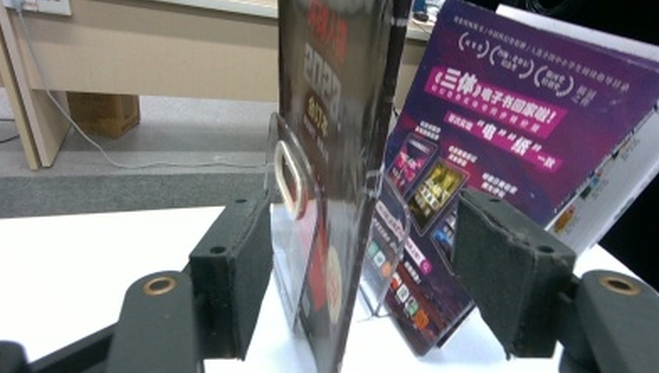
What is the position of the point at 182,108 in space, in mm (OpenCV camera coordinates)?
(-865, -460, 2156)

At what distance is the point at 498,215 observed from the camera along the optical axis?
0.283 ft

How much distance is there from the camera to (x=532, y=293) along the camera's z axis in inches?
2.79

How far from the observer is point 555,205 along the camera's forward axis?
0.804ft

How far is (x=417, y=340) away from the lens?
1.034 feet

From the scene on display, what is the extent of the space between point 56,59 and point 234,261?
1.574 metres

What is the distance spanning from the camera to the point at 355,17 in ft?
0.467

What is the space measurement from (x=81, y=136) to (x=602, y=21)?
2.054 metres

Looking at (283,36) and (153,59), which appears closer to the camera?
(283,36)

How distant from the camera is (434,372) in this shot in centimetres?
30.6

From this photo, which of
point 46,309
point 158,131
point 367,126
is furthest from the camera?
point 158,131

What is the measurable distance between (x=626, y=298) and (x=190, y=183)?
5.313ft

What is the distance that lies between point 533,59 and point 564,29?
78 mm

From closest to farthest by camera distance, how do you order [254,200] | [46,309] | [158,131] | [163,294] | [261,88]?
[163,294]
[254,200]
[46,309]
[261,88]
[158,131]

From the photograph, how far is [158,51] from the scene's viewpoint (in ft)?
4.419

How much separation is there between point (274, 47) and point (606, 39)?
4.407ft

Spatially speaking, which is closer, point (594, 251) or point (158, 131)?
point (594, 251)

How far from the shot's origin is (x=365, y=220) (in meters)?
0.149

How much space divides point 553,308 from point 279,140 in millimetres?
269

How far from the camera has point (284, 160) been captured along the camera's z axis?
305 millimetres

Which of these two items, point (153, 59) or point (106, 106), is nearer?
point (153, 59)

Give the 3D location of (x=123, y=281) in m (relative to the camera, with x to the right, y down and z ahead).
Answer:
(-0.184, 0.085, 0.325)

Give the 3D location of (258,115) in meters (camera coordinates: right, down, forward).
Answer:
(-0.446, -0.447, 2.293)
